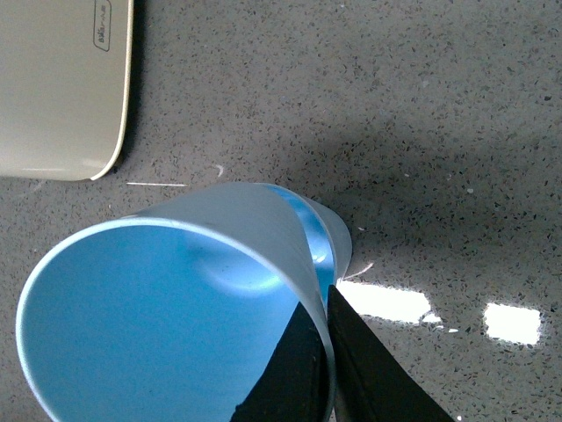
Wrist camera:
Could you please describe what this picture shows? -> A dark gripper holds a light blue cup-like object close to the camera, with another blue cup-like object behind it and part of a beige object in the upper left corner, all above a speckled grey surface.
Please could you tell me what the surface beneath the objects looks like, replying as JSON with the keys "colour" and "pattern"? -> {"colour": "grey", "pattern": "speckled"}
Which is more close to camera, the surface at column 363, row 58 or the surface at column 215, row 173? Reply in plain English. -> The closer one is the surface at column 363, row 58.
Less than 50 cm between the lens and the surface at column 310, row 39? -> yes
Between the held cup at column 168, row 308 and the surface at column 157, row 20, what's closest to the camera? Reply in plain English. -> The closer one is the held cup at column 168, row 308.
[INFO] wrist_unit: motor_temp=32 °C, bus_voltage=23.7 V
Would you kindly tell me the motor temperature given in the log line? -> The motor temperature in the log line is 32 °C.
